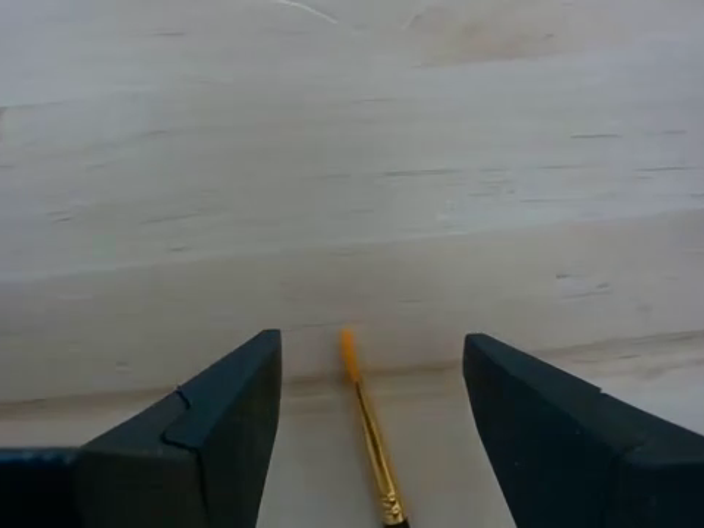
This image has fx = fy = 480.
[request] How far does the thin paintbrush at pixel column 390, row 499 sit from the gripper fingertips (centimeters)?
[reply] 3.7 centimeters
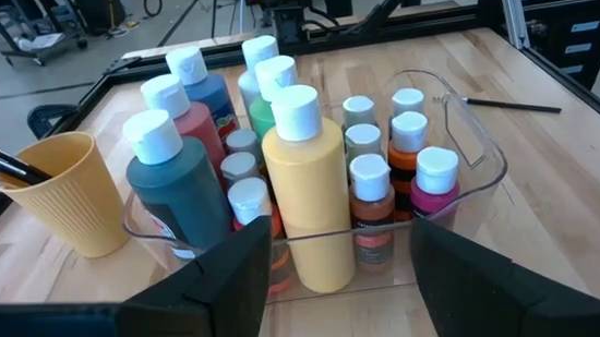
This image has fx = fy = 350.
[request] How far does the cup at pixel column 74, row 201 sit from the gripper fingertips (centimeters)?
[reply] 28.7 centimeters
